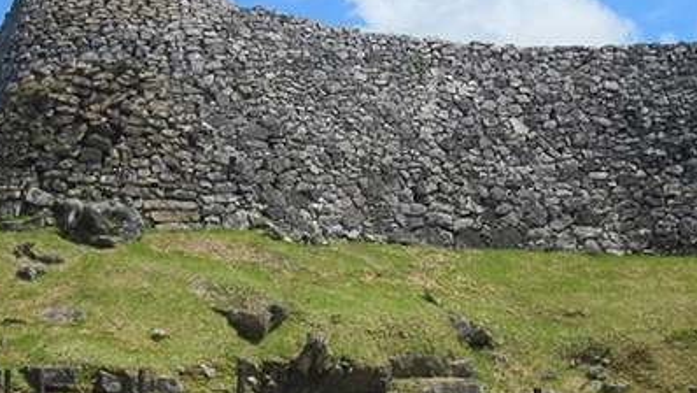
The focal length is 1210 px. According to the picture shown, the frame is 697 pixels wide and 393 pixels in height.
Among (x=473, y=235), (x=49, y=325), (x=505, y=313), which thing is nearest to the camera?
(x=49, y=325)

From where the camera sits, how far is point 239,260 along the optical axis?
29520 mm

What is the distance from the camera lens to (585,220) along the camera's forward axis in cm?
3492

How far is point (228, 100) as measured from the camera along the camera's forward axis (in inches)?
1348

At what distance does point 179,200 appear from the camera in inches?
1260

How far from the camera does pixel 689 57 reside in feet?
121

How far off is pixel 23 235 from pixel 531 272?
13.2 metres

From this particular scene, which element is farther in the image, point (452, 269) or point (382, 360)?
point (452, 269)

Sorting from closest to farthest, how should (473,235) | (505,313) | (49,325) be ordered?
(49,325) < (505,313) < (473,235)

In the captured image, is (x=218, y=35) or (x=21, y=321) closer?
(x=21, y=321)

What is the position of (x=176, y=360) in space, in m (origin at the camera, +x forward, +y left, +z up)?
(24.19, 3.46, -3.29)

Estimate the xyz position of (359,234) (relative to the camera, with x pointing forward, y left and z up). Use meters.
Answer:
(33.81, -0.32, -1.06)

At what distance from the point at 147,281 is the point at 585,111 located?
1578 centimetres

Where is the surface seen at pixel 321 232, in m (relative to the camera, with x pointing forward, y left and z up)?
(33.25, 0.74, -0.99)

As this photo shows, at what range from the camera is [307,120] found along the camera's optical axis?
34.9 meters

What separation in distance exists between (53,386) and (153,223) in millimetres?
8822

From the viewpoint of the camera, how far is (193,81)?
34108 millimetres

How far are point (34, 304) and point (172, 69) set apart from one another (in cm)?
1030

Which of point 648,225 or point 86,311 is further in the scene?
point 648,225

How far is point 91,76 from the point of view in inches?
1293

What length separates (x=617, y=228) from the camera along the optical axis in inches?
1368

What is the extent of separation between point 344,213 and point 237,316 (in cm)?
866

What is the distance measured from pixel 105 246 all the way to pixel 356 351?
743 cm
